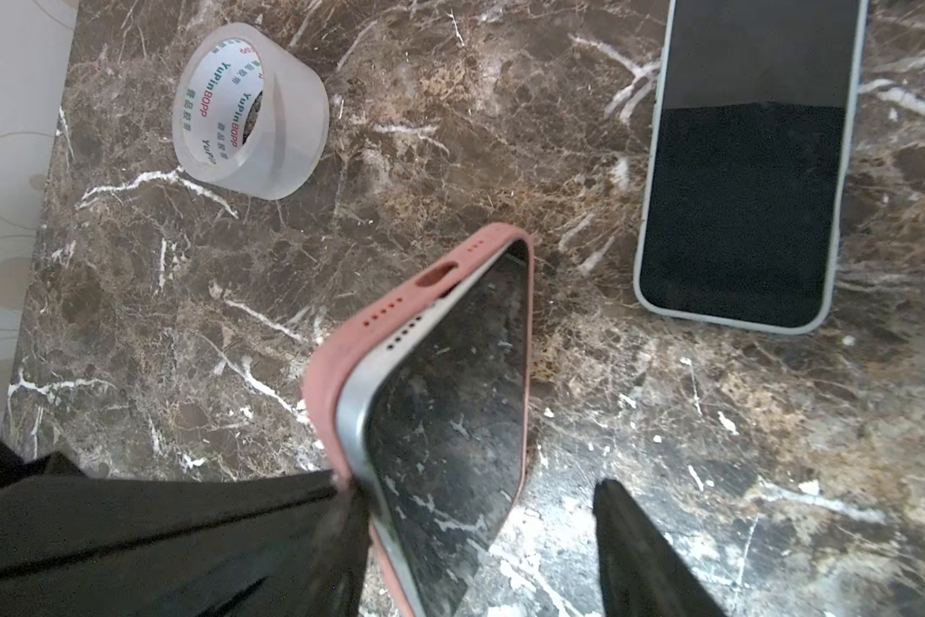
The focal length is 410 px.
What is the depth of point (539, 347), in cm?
21.6
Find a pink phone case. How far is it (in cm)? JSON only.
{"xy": [371, 326], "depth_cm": 8.7}
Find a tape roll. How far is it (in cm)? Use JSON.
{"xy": [226, 88], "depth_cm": 29.4}
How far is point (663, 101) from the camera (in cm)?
19.1
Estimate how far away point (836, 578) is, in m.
0.162
